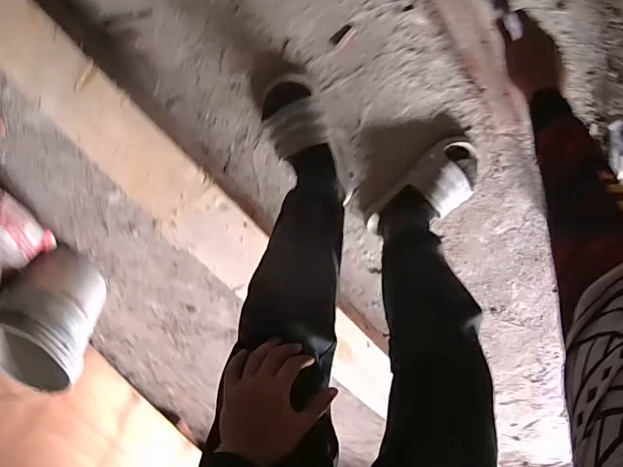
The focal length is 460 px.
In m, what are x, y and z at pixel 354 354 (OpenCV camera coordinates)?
(0.113, 0.311, 1.139)

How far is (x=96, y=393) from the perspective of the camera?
1369 millimetres

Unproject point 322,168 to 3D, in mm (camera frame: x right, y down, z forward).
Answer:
(21, -120, 839)

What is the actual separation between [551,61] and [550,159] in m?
0.132

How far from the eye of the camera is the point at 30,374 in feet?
3.388

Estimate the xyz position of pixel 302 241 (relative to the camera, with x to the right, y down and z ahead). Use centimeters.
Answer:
(-1.4, 1.2, 72.5)

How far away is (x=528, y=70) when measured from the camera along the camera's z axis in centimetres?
41.9

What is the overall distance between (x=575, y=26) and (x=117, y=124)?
0.866 meters

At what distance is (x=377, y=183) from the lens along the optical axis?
92.6cm

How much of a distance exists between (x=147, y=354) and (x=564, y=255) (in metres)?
1.434

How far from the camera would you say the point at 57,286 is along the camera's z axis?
1.068 m

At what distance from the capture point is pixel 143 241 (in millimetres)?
1101

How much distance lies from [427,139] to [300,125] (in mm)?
252

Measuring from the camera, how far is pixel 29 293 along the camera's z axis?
1057 mm

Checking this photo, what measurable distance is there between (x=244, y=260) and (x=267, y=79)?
0.386 m

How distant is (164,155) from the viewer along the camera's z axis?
820 mm

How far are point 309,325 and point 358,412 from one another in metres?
1.079

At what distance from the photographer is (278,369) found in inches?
20.10
